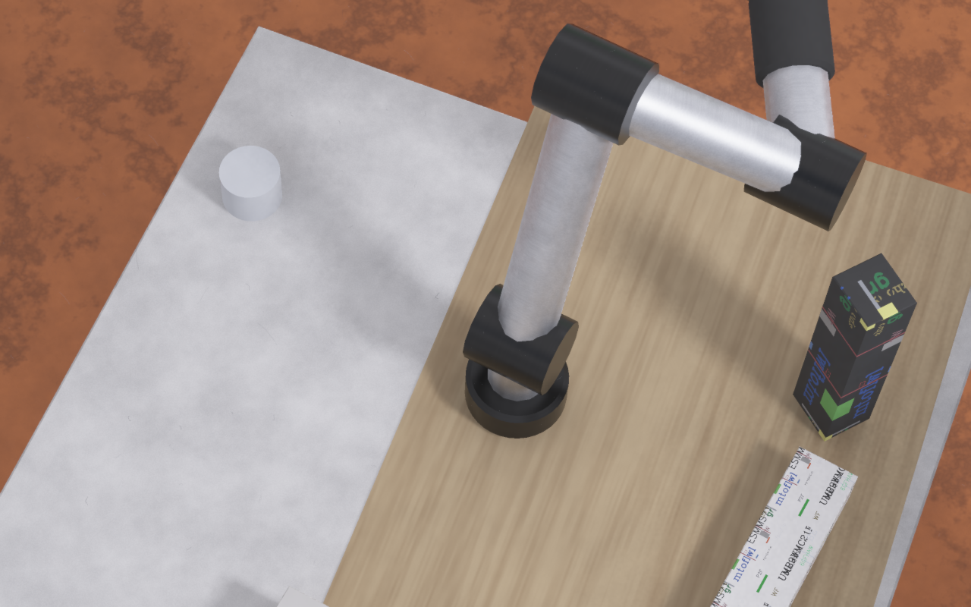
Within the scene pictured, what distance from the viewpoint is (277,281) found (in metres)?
1.792

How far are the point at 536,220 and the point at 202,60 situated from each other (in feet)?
4.775

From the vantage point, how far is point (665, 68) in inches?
116.67

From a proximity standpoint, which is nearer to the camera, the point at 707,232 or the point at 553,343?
the point at 553,343

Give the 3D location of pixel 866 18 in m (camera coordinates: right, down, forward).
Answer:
(0.497, -0.372, 3.010)

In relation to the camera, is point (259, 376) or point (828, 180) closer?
point (828, 180)

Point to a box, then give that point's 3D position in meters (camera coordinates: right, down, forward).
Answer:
(853,346), at (0.257, 0.030, 1.612)

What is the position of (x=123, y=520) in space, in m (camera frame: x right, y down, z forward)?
(-0.266, 0.160, 1.694)

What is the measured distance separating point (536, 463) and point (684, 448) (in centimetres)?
11.2

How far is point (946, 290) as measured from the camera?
1806mm

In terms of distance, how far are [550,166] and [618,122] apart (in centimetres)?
7.6

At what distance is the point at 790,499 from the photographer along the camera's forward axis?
66.01 inches

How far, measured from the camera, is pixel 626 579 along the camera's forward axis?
168.3 cm

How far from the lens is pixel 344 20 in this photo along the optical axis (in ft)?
9.788

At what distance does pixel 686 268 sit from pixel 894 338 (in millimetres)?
231

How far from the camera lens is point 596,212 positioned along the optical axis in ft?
6.004

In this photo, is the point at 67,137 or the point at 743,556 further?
the point at 67,137

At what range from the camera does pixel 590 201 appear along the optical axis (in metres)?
1.560
